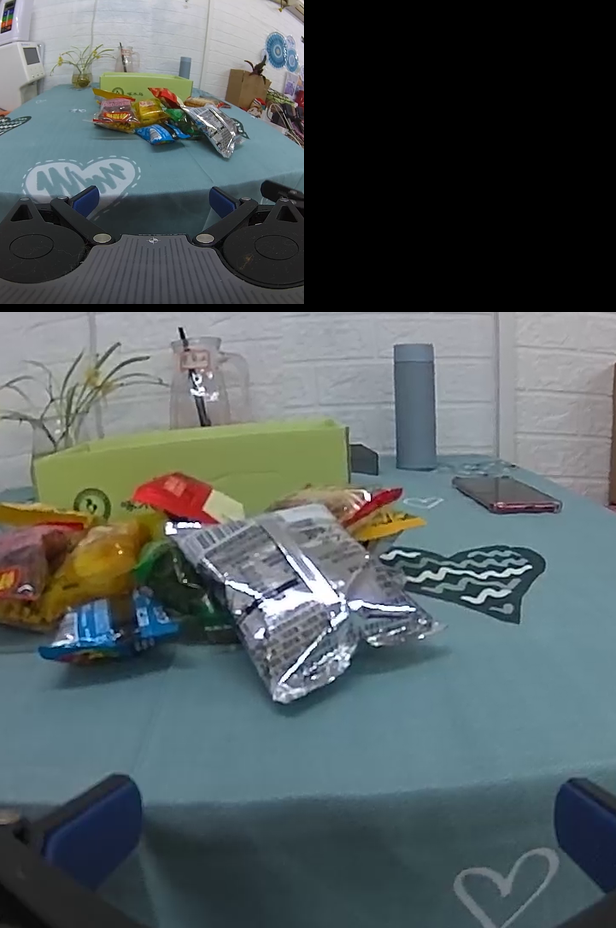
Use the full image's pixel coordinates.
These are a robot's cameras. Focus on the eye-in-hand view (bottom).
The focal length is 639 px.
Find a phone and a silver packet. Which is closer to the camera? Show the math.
Phone: pixel (506, 492), depth ≈ 66.1 cm
Silver packet: pixel (301, 589), depth ≈ 29.4 cm
Compare the depths: 29.4 < 66.1
Closer: silver packet
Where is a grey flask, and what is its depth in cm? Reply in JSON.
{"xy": [413, 405], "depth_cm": 87.1}
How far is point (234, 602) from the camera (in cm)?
29.4
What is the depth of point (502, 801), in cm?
22.1
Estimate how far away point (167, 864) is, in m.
0.213
